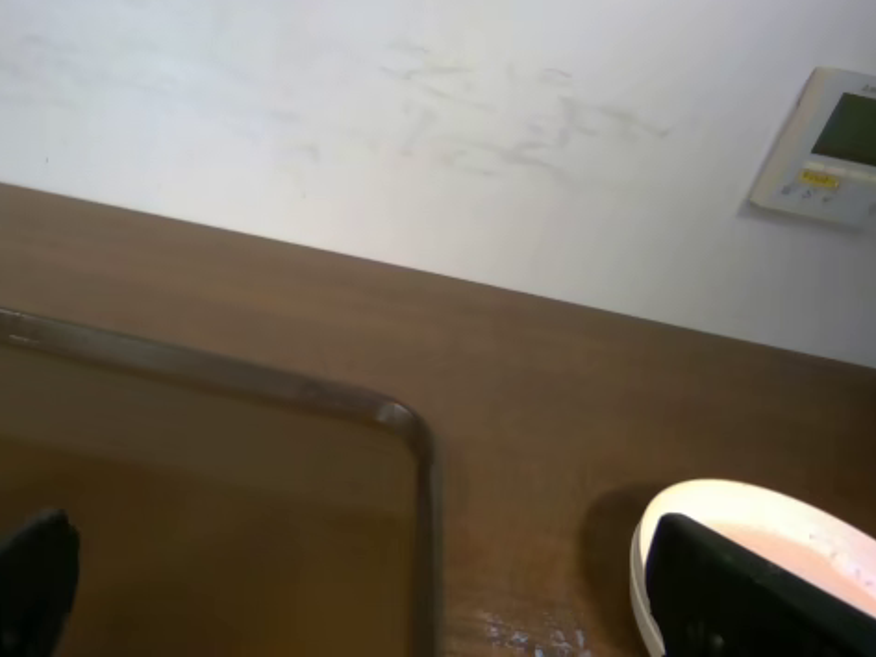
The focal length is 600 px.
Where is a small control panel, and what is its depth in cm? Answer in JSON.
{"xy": [865, 147], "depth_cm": 52.9}
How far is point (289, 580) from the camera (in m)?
0.282
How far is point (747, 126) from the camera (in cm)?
54.4
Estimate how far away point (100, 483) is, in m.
0.309
